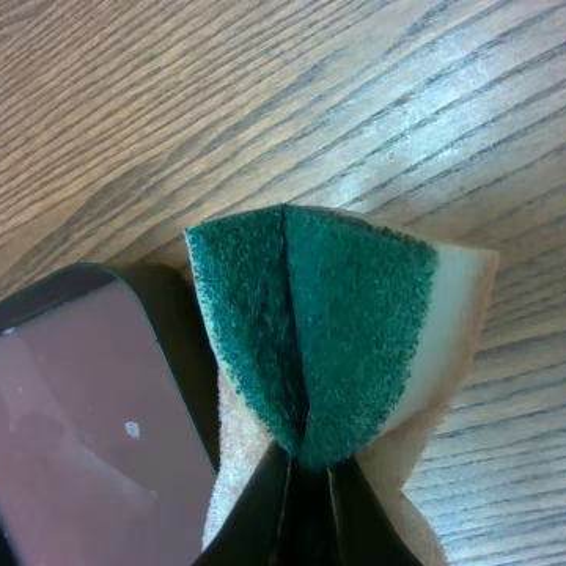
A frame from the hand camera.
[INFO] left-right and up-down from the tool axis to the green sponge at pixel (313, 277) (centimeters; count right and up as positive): 0.1, 3.7
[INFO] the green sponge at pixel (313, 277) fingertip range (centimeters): 3.7
